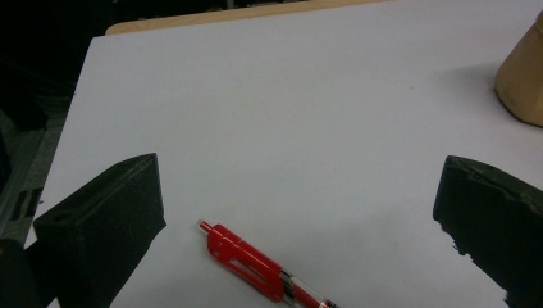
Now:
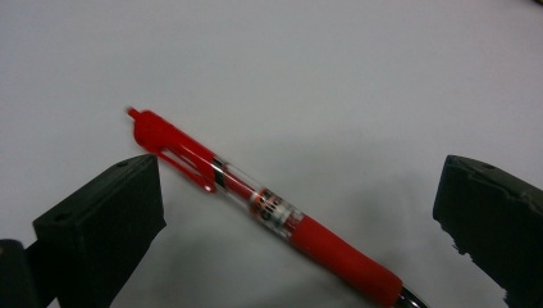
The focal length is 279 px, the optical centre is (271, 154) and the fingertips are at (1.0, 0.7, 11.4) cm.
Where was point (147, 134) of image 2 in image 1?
[220, 246]
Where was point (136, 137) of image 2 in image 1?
[209, 249]
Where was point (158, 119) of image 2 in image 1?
[228, 233]
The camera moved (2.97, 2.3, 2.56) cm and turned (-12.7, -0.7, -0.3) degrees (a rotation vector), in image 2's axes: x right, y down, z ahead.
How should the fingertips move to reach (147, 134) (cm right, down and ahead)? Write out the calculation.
Same point in image 1: (220, 246)
Lens distortion: small
With the camera's turn undone = (220, 246) rotated by (12.7, 0.7, 0.3) degrees = (225, 181)
Parallax in x = 225 - 147 = 78 px
Pixels from centre = 225 - 271 = -46 px
Depth = (focal length × move right - pixels from centre × move ahead) / parallax = (279 × 2.97 - (-46) × 2.56) / 78 = (828.63 - (-117.76)) / 78 = 946.39 / 78 = 12.1 cm
Right of the camera = (x - centre x) × depth / focal length = (147 - 271) × 12.1 / 279 = -5.4 cm
Down from the camera = (y - centre y) × depth / focal length = (134 - 154) × 12.1 / 279 = -0.9 cm
Offset = (right, down, depth) - fingertips = (-5.4, -0.9, 12.1) - (1.0, 0.7, 11.4) = (-6.4, -1.6, 0.7) cm
If I closed now, would that point be between the fingertips? no
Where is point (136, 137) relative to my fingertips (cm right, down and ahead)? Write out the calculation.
Same point in image 1: (209, 249)
Lens distortion: small
With the camera's turn undone = (209, 249) rotated by (12.7, 0.7, 0.3) degrees = (215, 183)
Parallax in x = 215 - 136 = 79 px
Pixels from centre = 215 - 271 = -56 px
Depth = (focal length × move right - pixels from centre × move ahead) / parallax = (279 × 2.97 - (-56) × 2.56) / 79 = (828.63 - (-143.36)) / 79 = 971.99 / 79 = 12.3 cm
Right of the camera = (x - centre x) × depth / focal length = (136 - 271) × 12.3 / 279 = -6.0 cm
Down from the camera = (y - centre y) × depth / focal length = (137 - 154) × 12.3 / 279 = -0.7 cm
Offset = (right, down, depth) - fingertips = (-6.0, -0.7, 12.3) - (1.0, 0.7, 11.4) = (-7.0, -1.4, 0.9) cm
If I closed now, would that point be between the fingertips? no
